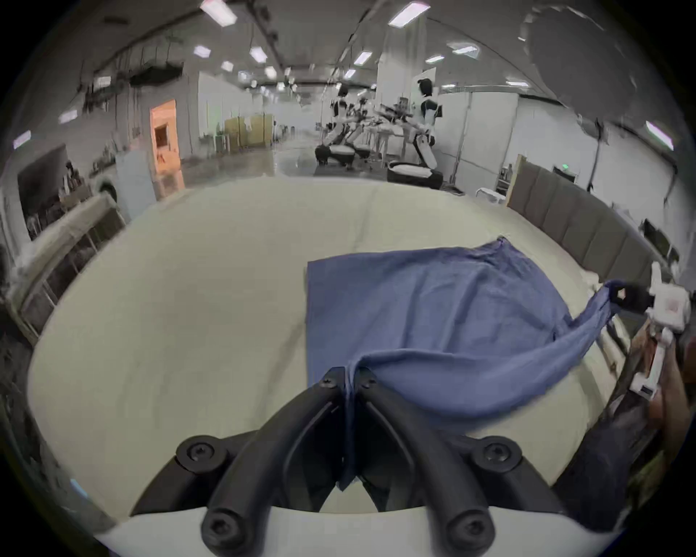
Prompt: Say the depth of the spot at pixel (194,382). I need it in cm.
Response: 19 cm

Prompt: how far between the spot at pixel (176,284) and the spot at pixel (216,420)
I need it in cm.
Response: 27 cm

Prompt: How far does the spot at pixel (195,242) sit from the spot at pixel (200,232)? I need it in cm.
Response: 5 cm

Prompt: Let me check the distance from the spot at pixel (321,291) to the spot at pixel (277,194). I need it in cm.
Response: 53 cm

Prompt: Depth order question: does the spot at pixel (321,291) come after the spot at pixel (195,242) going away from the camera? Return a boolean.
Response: false

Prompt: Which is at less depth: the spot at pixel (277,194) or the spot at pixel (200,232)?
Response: the spot at pixel (200,232)

